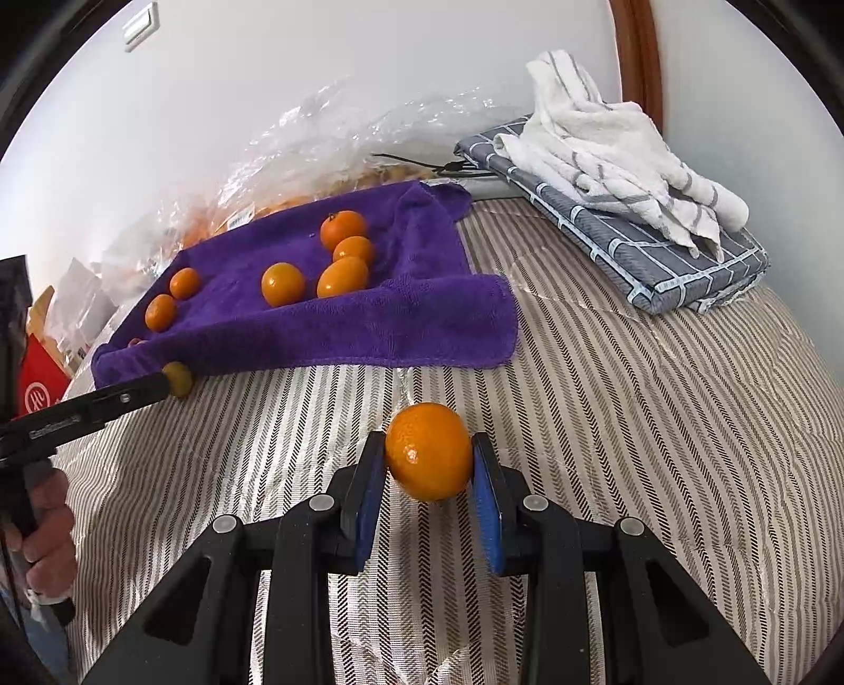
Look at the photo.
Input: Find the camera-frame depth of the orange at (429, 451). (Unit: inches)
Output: around 4.0 in
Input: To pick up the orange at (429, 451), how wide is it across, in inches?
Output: around 1.2 in
